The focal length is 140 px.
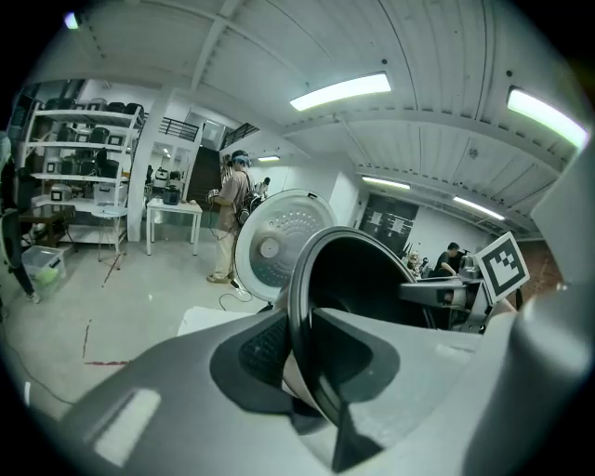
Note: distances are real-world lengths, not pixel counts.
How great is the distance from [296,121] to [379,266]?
3231mm

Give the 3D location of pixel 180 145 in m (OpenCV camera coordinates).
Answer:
(-4.621, -3.707, 3.883)

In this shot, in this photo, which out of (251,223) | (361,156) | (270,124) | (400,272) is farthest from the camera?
(361,156)

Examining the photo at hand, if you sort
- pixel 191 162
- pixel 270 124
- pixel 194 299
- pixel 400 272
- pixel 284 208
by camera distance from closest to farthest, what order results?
pixel 400 272 < pixel 284 208 < pixel 194 299 < pixel 270 124 < pixel 191 162

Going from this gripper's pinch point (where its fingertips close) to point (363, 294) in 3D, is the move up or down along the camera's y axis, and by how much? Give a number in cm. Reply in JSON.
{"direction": "down", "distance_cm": 2.2}

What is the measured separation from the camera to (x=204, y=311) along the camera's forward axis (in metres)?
0.426

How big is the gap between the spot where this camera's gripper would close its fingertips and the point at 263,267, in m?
0.194

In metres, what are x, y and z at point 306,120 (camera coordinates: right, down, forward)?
(0.137, -2.284, 2.195)

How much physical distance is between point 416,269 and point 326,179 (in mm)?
2868

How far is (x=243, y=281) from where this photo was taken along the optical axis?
251 millimetres

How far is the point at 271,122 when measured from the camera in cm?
244.0

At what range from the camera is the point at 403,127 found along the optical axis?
4.673ft

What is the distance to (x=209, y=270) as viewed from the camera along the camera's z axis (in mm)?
1811

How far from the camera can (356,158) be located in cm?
305.2

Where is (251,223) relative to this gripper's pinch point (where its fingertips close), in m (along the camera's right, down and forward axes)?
(-0.089, -0.082, 0.122)

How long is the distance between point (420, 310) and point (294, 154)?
482.8 centimetres

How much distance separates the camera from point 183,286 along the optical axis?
4.303 ft

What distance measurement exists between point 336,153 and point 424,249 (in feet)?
12.725

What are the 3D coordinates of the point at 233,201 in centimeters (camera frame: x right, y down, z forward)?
(-68.8, -41.0, 137.5)

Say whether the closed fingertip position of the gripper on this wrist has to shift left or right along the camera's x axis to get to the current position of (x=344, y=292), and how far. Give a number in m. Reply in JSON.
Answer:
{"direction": "right", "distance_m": 0.053}

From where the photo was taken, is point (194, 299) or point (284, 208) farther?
point (194, 299)

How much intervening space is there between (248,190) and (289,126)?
2.197 metres

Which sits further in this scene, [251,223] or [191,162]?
[191,162]

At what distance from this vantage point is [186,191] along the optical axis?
3.355 m

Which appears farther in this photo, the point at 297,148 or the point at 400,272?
the point at 297,148

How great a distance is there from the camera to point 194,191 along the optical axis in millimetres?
4017

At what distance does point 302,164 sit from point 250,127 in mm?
2426
